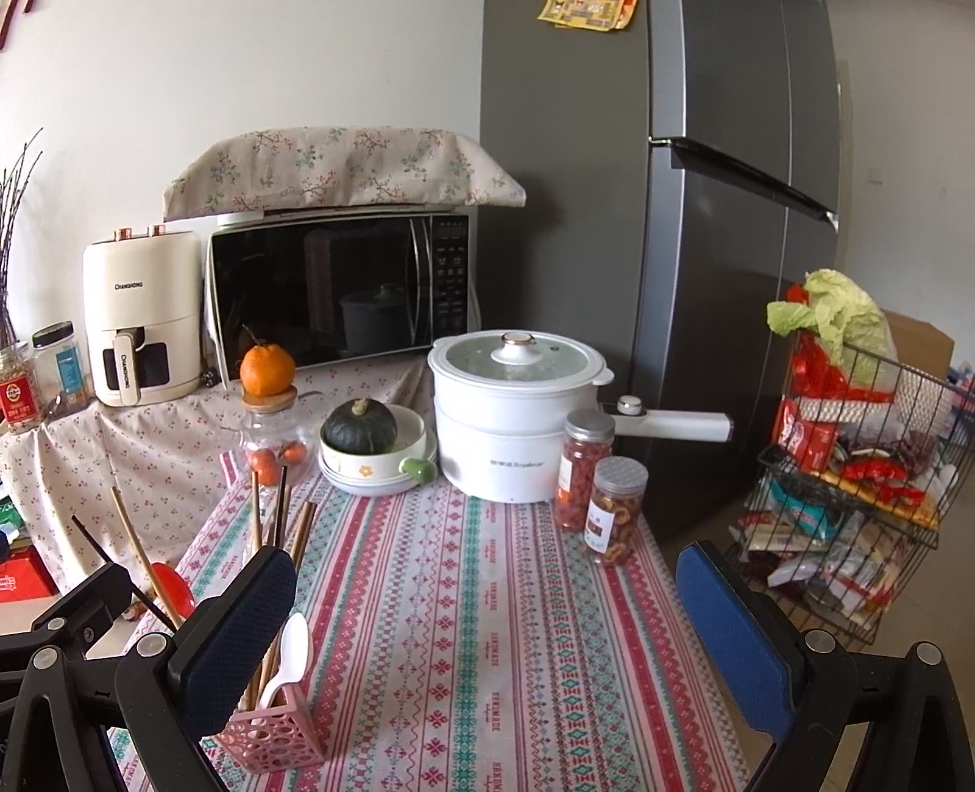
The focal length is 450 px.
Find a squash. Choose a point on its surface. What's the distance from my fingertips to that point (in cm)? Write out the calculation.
Where the fingertips would meet: pixel (492, 533), depth ≈ 12.9 cm
Squash: pixel (366, 436), depth ≈ 59.2 cm
Ahead = object depth - fingertip depth = 59.2 - 12.9 = 46.3 cm
Right of the fingertips ≈ -16.7 cm
Down from the fingertips ≈ 0.0 cm
Distance = √(ahead² + right² + down²) = √(46.3² + (-16.7)² + 0.0²) = 49.2 cm
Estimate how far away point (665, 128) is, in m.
0.573
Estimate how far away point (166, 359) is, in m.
0.632
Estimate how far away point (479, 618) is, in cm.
43.0
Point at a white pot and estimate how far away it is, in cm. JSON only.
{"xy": [518, 415], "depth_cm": 53.2}
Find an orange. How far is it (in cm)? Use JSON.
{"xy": [268, 371], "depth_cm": 57.7}
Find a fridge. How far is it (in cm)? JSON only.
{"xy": [701, 244], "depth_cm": 65.4}
